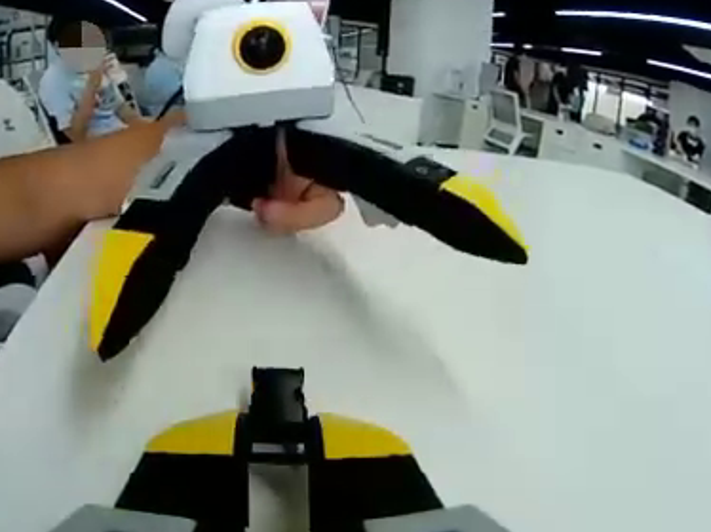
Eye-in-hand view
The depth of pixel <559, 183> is 60.5 centimetres.
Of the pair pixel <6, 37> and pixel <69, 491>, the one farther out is pixel <6, 37>.
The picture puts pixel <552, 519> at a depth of 11.1 centimetres.
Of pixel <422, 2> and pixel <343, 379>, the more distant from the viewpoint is pixel <422, 2>.
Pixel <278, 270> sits 24.8 centimetres from the camera.
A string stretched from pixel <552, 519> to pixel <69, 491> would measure 16.7 centimetres.
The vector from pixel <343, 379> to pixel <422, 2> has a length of 521.6 centimetres.
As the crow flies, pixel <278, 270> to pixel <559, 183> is 55.1 centimetres.
